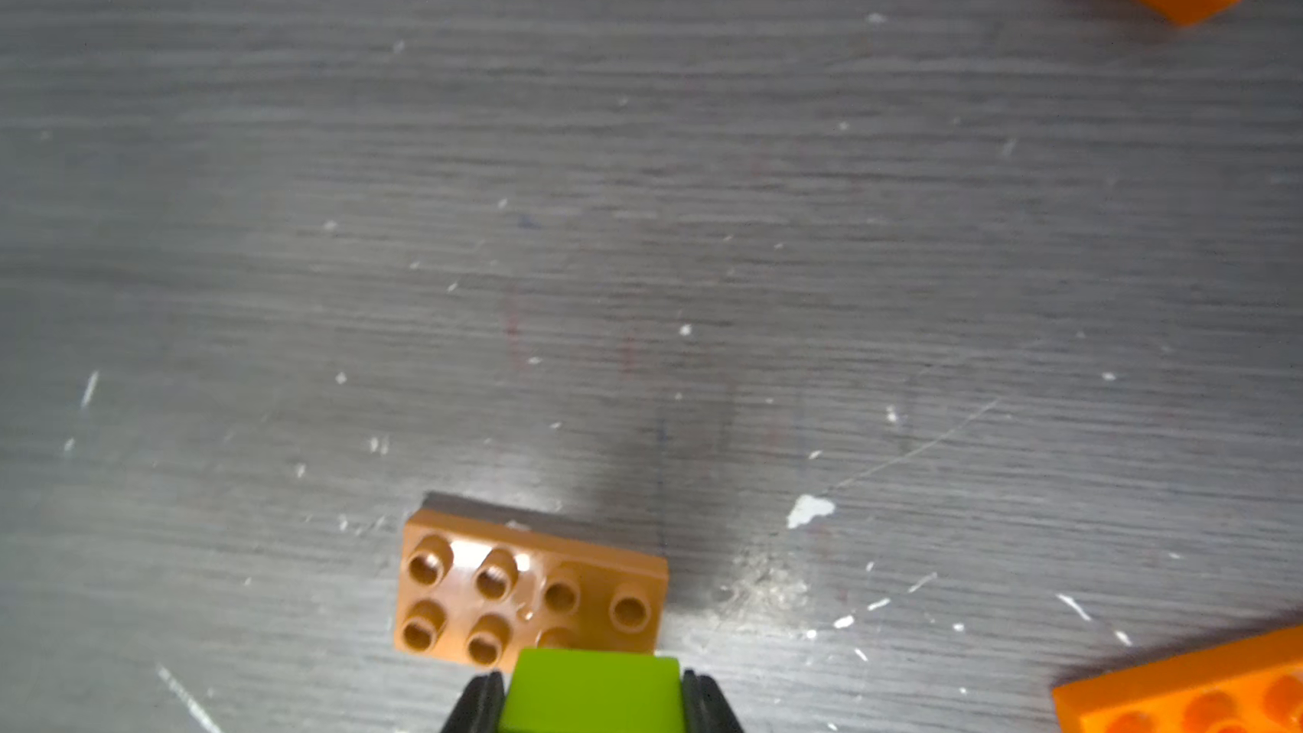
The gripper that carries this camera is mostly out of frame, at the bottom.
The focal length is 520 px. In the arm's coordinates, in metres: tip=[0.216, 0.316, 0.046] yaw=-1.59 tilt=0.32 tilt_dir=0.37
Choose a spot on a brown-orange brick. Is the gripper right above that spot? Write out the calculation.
Brown-orange brick: pixel (530, 589)
Where the gripper would land: (612, 699)
Gap right in the image: about -0.022 m
Gap up in the image: about 0.008 m
Image right, in the arm's axes = (cos(yaw), sin(yaw)) = (cos(-1.59), sin(-1.59)) = (-0.019, -1.000)
Image up, in the arm's axes = (-sin(yaw), cos(yaw)) = (1.000, -0.019)
Move = gap right * image right + gap up * image up = -0.022 * (-0.019, -1.000) + 0.008 * (1.000, -0.019) = (0.008, 0.022) m
Goal = tip + move = (0.216, 0.316) + (0.008, 0.022) = (0.224, 0.338) m
Distance to move = sqrt(0.008^2 + 0.022^2) = 0.023 m
Lined up (within 0.02 m)? 0.023 >= 0.02, so no
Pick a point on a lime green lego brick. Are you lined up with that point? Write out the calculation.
Lime green lego brick: pixel (591, 696)
Where the gripper would land: (612, 699)
Gap right in the image: about -0.003 m
Gap up in the image: about 0.007 m
Image right, in the arm's axes = (cos(yaw), sin(yaw)) = (cos(-1.59), sin(-1.59)) = (-0.019, -1.000)
Image up, in the arm's axes = (-sin(yaw), cos(yaw)) = (1.000, -0.019)
Move = gap right * image right + gap up * image up = -0.003 * (-0.019, -1.000) + 0.007 * (1.000, -0.019) = (0.007, 0.003) m
Goal = tip + move = (0.216, 0.316) + (0.007, 0.003) = (0.223, 0.319) m
Distance to move = sqrt(0.007^2 + 0.003^2) = 0.008 m
Lined up (within 0.02 m)? 0.008 < 0.02, so yes
